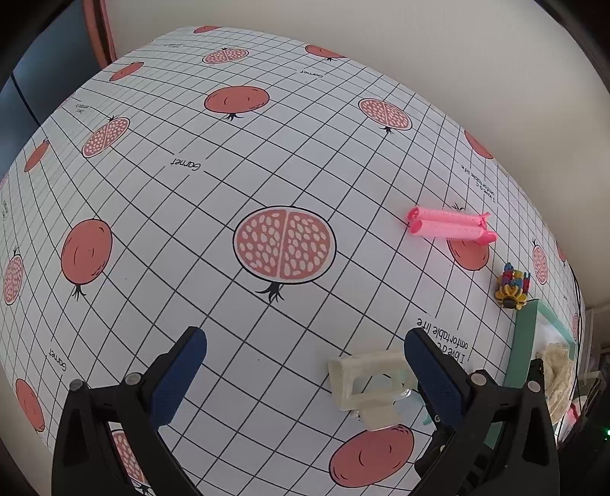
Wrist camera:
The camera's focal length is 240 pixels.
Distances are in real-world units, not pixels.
Question: What distance is there between point (316, 191) and point (227, 107)?
Answer: Approximately 6.7 inches

Question: How far does point (201, 198) lie from the point of view of this shot?
Answer: Approximately 7.5 inches

Question: Give me the range from the camera to point (227, 107).
Answer: Approximately 9.2 inches

